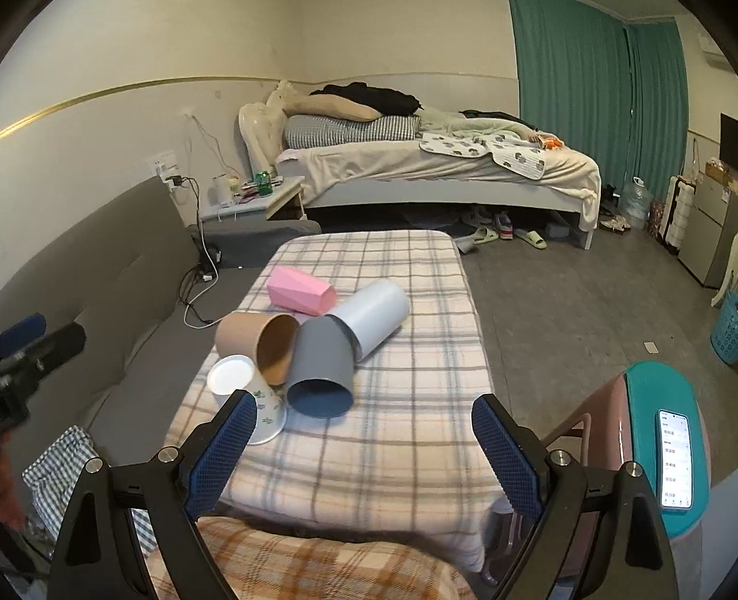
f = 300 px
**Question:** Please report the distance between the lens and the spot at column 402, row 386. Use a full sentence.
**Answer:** The spot at column 402, row 386 is at a depth of 0.33 m.

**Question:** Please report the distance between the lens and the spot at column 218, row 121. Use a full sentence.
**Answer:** The range from the camera to the spot at column 218, row 121 is 1.23 m.

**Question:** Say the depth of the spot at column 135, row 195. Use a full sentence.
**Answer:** The depth of the spot at column 135, row 195 is 0.74 m.

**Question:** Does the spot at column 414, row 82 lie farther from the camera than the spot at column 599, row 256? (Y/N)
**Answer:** Y

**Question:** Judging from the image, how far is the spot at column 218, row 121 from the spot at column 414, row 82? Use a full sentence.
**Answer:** The estimated distance from the spot at column 414, row 82 to the spot at column 218, row 121 is 2.02 m.

